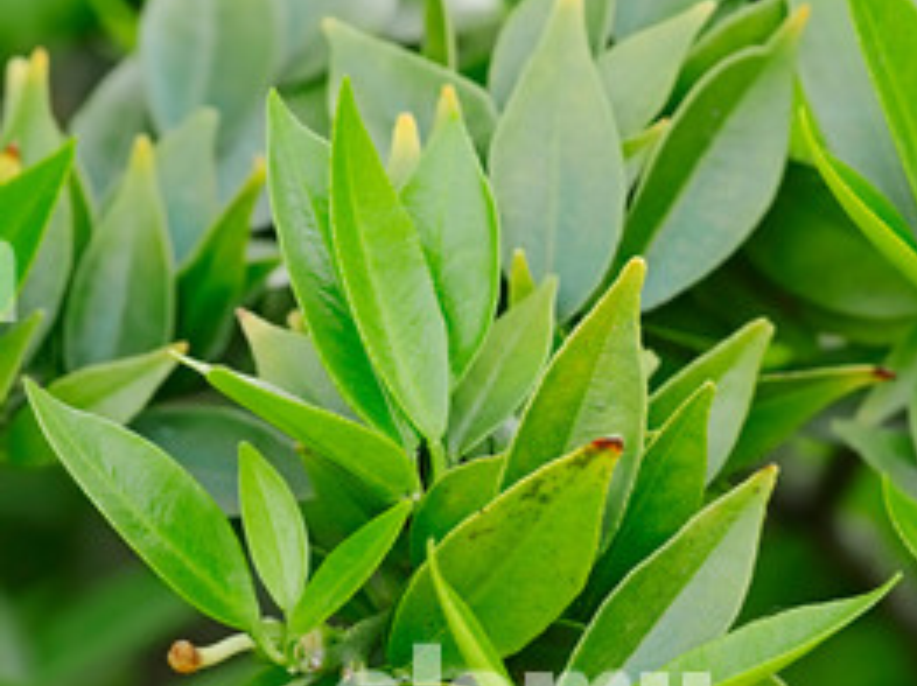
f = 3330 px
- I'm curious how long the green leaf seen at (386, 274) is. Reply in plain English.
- The estimate for the length of the green leaf seen at (386, 274) is 3.9 centimetres.
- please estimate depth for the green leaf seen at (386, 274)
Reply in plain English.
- The camera sees the green leaf seen at (386, 274) at a depth of 35.8 centimetres.
